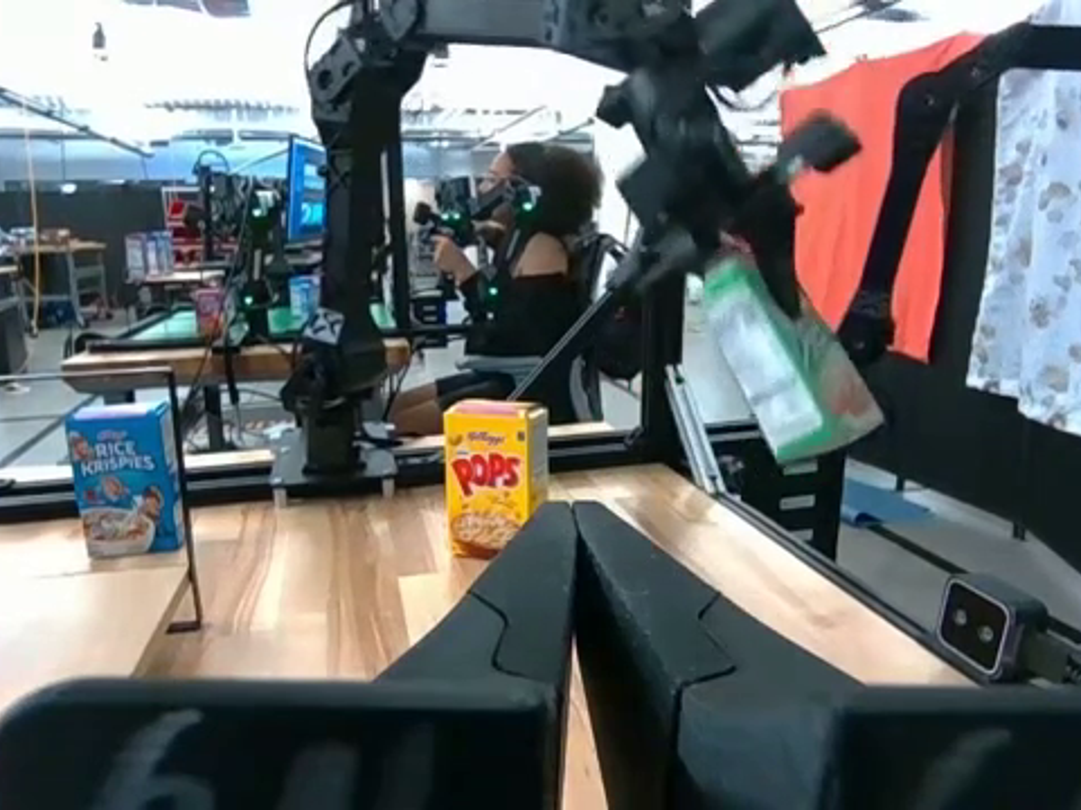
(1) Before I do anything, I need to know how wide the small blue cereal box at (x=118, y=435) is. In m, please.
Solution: 0.068 m.
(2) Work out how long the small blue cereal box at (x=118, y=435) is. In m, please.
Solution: 0.102 m.
